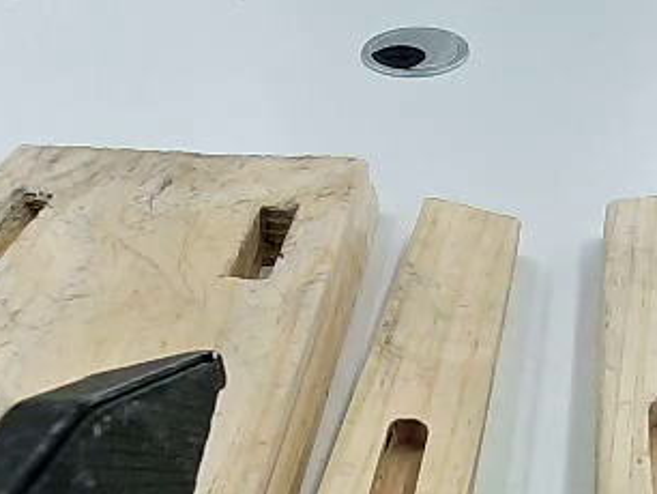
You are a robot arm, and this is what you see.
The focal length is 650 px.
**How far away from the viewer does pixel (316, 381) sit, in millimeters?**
188

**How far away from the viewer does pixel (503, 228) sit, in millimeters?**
217

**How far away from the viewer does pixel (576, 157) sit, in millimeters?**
277

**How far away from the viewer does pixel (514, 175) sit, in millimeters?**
275

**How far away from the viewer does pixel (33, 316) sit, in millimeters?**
209

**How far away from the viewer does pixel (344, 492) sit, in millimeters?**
151

